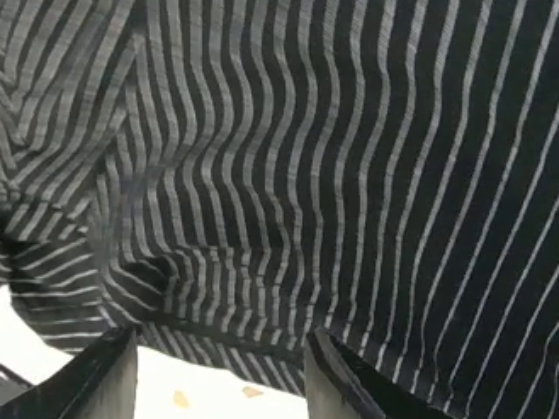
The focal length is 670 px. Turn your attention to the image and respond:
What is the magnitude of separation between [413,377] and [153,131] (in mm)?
85

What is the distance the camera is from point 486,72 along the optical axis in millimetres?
116

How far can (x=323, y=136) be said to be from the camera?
5.39 inches

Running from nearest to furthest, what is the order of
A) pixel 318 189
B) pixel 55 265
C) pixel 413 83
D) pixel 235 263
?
pixel 413 83, pixel 318 189, pixel 235 263, pixel 55 265

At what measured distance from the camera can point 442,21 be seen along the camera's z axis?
4.52 inches

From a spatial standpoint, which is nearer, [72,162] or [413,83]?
[413,83]

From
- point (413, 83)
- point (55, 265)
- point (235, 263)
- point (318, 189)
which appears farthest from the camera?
point (55, 265)

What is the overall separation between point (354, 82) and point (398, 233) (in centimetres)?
3.3

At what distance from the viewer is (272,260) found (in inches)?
6.37

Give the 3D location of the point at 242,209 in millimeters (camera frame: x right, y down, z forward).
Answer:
(-9, 0, 155)

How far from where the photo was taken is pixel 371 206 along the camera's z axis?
14.1 cm

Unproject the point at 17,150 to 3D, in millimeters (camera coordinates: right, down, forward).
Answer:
(-74, -17, 184)

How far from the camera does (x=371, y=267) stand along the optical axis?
0.150 m

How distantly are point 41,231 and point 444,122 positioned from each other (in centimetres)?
12.3

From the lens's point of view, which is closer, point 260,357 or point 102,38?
point 102,38

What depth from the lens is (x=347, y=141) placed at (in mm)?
135

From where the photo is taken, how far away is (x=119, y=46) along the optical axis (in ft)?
0.484

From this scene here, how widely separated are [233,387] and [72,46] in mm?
112

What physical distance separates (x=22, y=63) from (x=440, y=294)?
11.4cm

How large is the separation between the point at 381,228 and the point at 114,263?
7.4 cm

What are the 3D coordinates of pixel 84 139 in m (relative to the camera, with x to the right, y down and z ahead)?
(-0.050, -0.018, 0.169)

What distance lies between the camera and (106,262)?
0.587ft

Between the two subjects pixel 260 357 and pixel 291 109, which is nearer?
pixel 291 109
